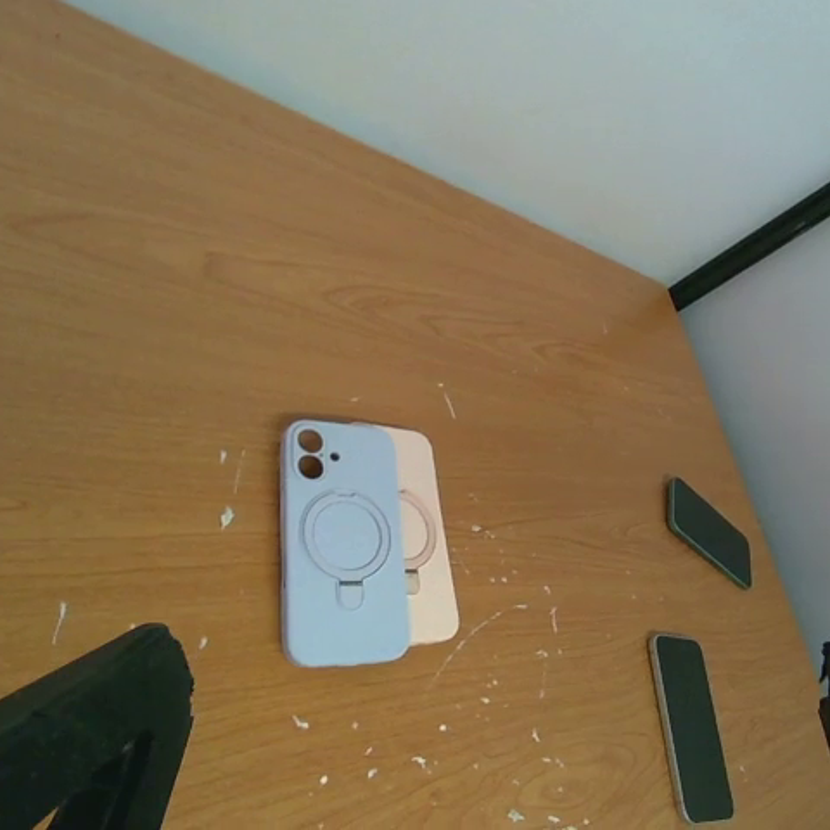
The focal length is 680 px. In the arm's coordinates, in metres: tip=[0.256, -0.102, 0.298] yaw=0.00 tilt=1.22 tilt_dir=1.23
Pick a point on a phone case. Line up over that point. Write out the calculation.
Phone case: pixel (346, 604)
Where the gripper would land: below the picture
Error right in the picture ≈ 0.120 m
Error up in the picture ≈ 0.122 m
Picture right, in the arm's axes = (cos(yaw), sin(yaw)) = (cos(0.00), sin(0.00)) = (1.000, 0.000)
Picture up, in the arm's axes = (-sin(yaw), cos(yaw)) = (0.000, 1.000)
Move = error right × picture right + error up × picture up = 0.120 × (1.000, 0.000) + 0.122 × (0.000, 1.000) = (0.120, 0.122) m
Goal = tip + move = (0.256, -0.102) + (0.120, 0.122) = (0.376, 0.020) m
Length of the move = √(0.120² + 0.122²) = 0.171 m
Already lined up (within 0.02 m)? 0.171 ≥ 0.02, so no
